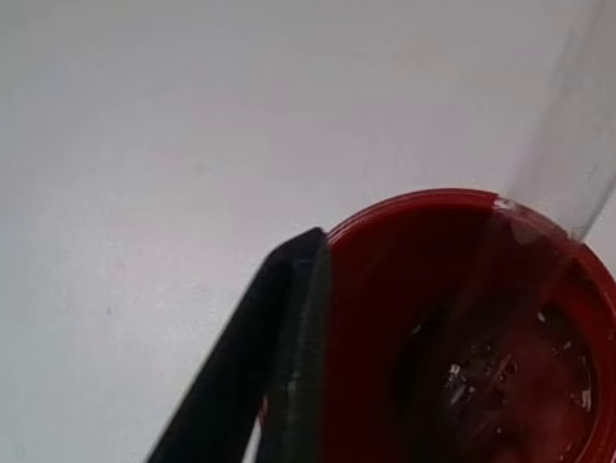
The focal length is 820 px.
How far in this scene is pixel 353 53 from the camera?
0.967ft

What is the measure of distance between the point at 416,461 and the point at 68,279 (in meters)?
0.151

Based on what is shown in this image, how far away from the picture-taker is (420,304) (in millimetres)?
230

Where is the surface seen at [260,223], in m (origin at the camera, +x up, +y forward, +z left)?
(0.002, 0.292, 0.016)

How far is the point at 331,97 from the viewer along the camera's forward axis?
0.965ft

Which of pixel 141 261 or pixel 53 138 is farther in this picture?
pixel 53 138

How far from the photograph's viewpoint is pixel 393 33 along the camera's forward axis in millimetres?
291

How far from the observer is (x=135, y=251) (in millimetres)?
305

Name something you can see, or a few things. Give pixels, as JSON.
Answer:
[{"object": "empty clear test tube", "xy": [601, 99]}, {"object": "dark red cup", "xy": [476, 390]}]

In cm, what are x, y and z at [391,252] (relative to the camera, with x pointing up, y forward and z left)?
(-0.5, 19.6, -2.1)

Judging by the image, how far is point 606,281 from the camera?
0.521 ft

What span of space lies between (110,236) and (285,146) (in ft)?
0.239

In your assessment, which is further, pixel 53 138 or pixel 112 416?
pixel 53 138

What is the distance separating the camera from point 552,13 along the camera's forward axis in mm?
274

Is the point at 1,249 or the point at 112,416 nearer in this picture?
the point at 112,416

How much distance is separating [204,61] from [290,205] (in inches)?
2.63

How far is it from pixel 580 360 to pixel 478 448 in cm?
4.1

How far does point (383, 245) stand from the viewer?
191mm
